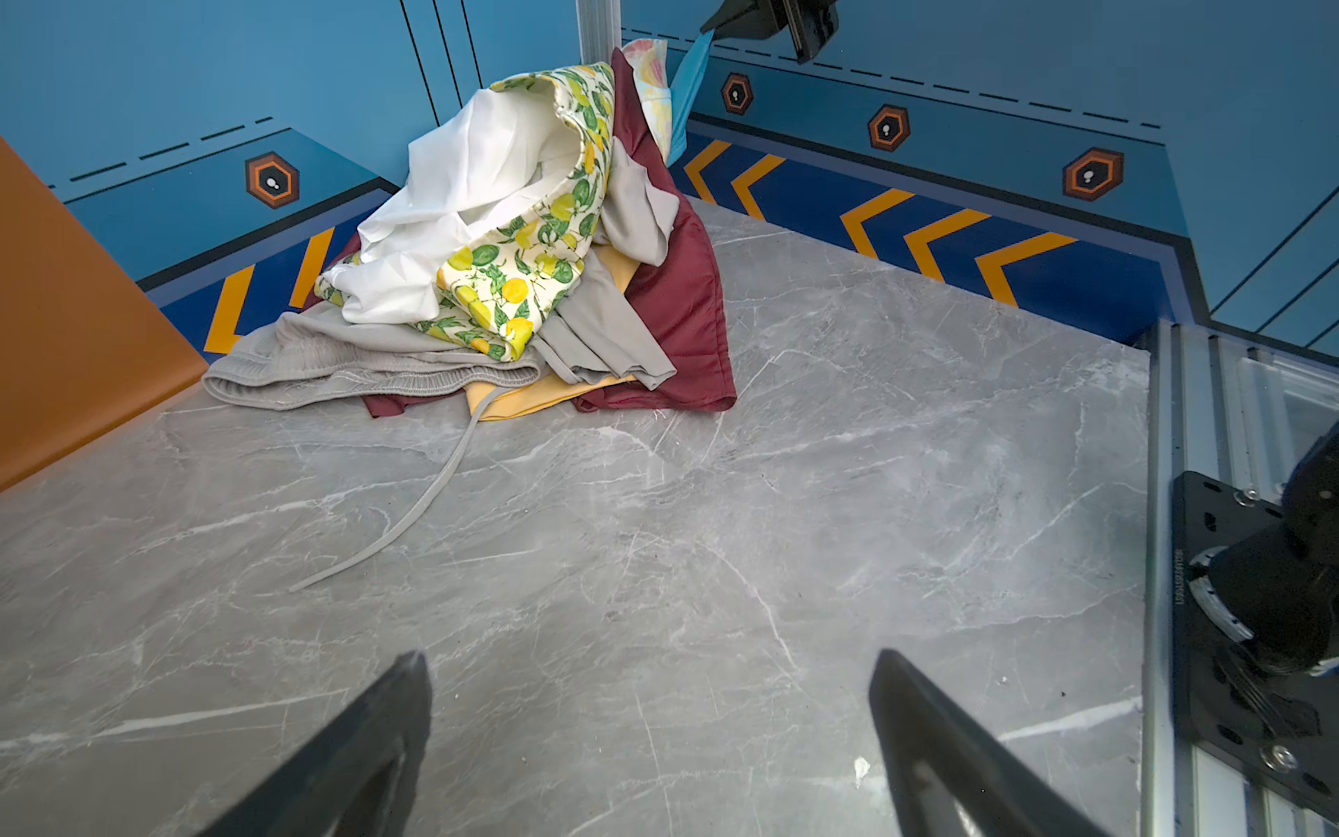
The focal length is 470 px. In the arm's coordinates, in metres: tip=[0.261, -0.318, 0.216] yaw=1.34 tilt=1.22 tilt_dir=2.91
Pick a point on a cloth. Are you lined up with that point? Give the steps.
Cloth: pixel (476, 242)
Going straight down, the gripper lands at: (650, 805)
Offset right in the image ≈ -0.141 m
Offset up in the image ≈ 0.332 m
Image right, in the arm's axes = (cos(yaw), sin(yaw)) = (cos(1.34), sin(1.34)) = (0.229, 0.973)
Image up, in the arm's axes = (-sin(yaw), cos(yaw)) = (-0.973, 0.229)
Move = offset right × image right + offset up × image up = -0.141 × (0.229, 0.973) + 0.332 × (-0.973, 0.229) = (-0.355, -0.061) m
Target = tip + move = (0.261, -0.318) + (-0.355, -0.061) = (-0.094, -0.379) m
Distance to move = √((-0.355)² + (-0.061)²) = 0.360 m
Lined up (within 0.02 m)? 0.360 ≥ 0.02, so no
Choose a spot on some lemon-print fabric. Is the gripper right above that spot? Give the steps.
Lemon-print fabric: pixel (504, 280)
Going straight down, the gripper lands at: (650, 805)
Offset right in the image ≈ -0.117 m
Offset up in the image ≈ 0.307 m
Image right, in the arm's axes = (cos(yaw), sin(yaw)) = (cos(1.34), sin(1.34)) = (0.229, 0.973)
Image up, in the arm's axes = (-sin(yaw), cos(yaw)) = (-0.973, 0.229)
Move = offset right × image right + offset up × image up = -0.117 × (0.229, 0.973) + 0.307 × (-0.973, 0.229) = (-0.326, -0.044) m
Target = tip + move = (0.261, -0.318) + (-0.326, -0.044) = (-0.065, -0.362) m
Distance to move = √((-0.326)² + (-0.044)²) = 0.329 m
Lined up (within 0.02 m)? 0.329 ≥ 0.02, so no
